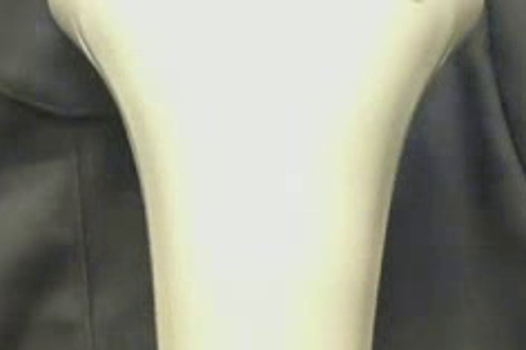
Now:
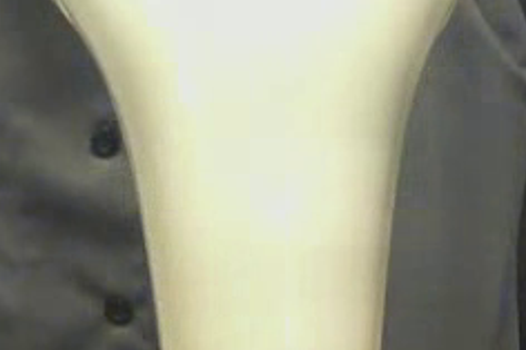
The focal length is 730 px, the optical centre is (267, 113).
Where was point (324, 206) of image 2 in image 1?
moved
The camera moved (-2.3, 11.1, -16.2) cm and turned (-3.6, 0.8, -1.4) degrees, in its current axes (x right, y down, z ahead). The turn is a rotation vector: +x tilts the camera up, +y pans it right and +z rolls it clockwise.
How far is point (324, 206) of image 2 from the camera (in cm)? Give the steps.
In image 1: it moved, so can't triangulate
Depth by eye ≈ 11.5 cm
